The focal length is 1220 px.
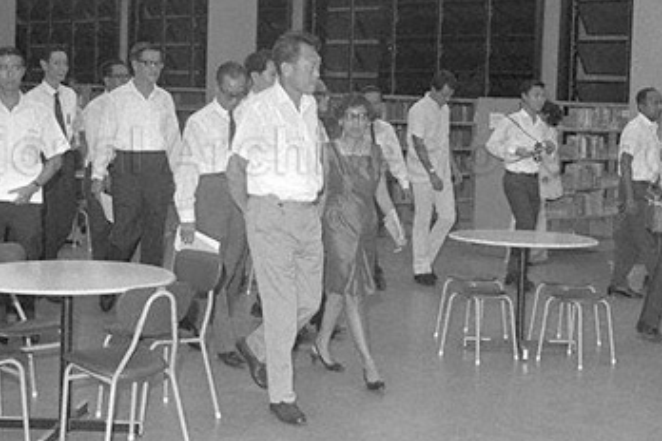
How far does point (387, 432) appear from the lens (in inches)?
210

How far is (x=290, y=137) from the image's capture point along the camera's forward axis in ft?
17.4

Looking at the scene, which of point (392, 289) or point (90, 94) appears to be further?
point (90, 94)

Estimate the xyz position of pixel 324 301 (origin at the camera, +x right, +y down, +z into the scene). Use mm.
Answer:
(-37, 461, 7012)

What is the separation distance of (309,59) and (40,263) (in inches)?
57.6

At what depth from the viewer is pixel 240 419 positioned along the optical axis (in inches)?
215

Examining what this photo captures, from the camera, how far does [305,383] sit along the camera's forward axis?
6.19 m

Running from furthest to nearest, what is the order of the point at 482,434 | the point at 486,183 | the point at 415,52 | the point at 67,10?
1. the point at 67,10
2. the point at 415,52
3. the point at 486,183
4. the point at 482,434

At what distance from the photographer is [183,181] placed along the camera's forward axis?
21.2ft

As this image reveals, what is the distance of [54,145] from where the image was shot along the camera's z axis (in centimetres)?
648

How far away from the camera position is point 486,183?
35.8 feet

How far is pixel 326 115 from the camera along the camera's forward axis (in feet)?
22.0

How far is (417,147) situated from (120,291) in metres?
4.40

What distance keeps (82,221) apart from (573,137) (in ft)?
16.8

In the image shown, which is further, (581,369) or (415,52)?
(415,52)

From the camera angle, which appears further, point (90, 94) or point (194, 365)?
point (90, 94)

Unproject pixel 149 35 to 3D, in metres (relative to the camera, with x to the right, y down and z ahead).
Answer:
(-3.35, -3.42, 22.44)

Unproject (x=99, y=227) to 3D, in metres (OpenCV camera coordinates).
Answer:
(-1.56, 0.04, 8.29)

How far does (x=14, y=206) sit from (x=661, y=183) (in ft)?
12.4

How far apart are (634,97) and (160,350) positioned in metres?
5.23

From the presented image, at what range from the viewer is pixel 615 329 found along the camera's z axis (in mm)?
7844

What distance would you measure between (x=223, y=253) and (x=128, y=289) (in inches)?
74.0

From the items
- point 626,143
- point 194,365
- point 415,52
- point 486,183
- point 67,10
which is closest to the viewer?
point 194,365
